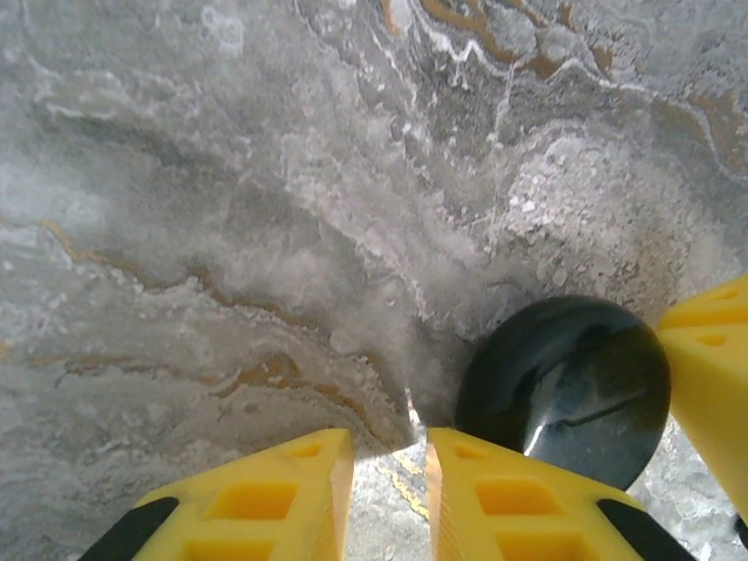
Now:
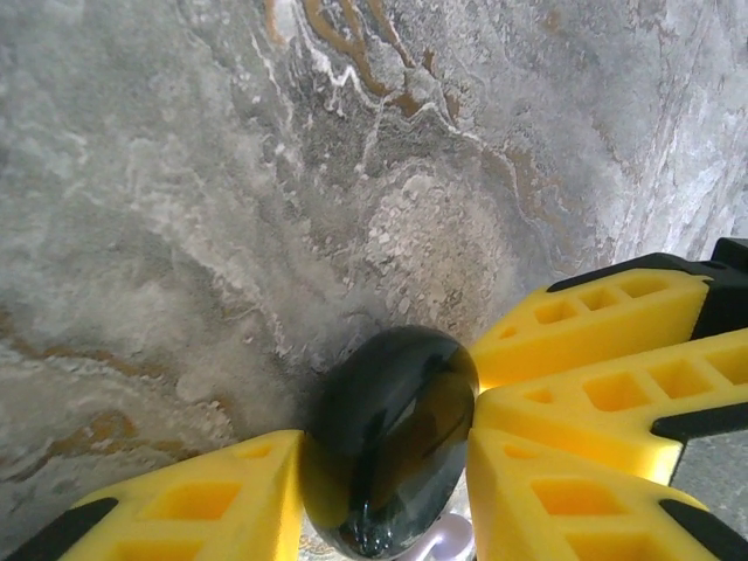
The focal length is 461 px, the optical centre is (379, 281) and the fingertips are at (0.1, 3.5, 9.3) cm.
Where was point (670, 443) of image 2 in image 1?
out of view
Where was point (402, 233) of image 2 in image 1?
[550, 200]
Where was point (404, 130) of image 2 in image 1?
[542, 93]
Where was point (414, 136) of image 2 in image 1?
[554, 97]
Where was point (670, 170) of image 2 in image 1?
out of view
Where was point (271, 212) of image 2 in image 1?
[404, 186]
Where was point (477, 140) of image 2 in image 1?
[643, 91]
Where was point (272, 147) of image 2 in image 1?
[399, 127]
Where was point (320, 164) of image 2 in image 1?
[449, 137]
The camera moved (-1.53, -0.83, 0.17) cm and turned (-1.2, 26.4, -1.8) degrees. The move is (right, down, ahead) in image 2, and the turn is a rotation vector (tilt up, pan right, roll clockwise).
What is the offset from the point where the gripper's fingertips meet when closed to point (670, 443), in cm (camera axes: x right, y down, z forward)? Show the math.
Same point in image 1: out of view, so can't triangulate
Estimated depth ≈ 7.6 cm
Right of the camera = (x − centre x) × depth ÷ focal length = (670 − 379) × 7.6 ÷ 461 = 4.8 cm
Down from the camera = (y − centre y) × depth ÷ focal length = (443 − 281) × 7.6 ÷ 461 = 2.7 cm
Offset = (right, down, depth) − fingertips = (4.8, 2.7, 7.6) − (0.1, 3.5, 9.3) = (4.7, -0.8, -1.7) cm
Would the fingertips close on that exact spot? maybe
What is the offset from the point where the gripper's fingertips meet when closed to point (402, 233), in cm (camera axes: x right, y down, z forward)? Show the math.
Same point in image 1: (550, 200)
Lens distortion: small
With the camera's turn undone = (550, 200) rotated by (1.2, -26.4, 1.8) degrees = (333, 197)
Parallax in x = 333 − 402 = -69 px
Pixels from centre = 333 − 379 = -46 px
Depth = (focal length × move right − pixels from centre × move ahead) ÷ parallax = (461 × (-1.53) − (-46) × 0.17) ÷ (-69) = (-705.33 − (-7.82)) ÷ (-69) = -697.51 ÷ (-69) = 10.1 cm
Right of the camera = (x − centre x) × depth ÷ focal length = (402 − 379) × 10.1 ÷ 461 = 0.5 cm
Down from the camera = (y − centre y) × depth ÷ focal length = (233 − 281) × 10.1 ÷ 461 = -1.1 cm
Offset = (right, down, depth) − fingertips = (0.5, -1.1, 10.1) − (0.1, 3.5, 9.3) = (0.4, -4.6, 0.8) cm
Would the fingertips close on that exact spot? no
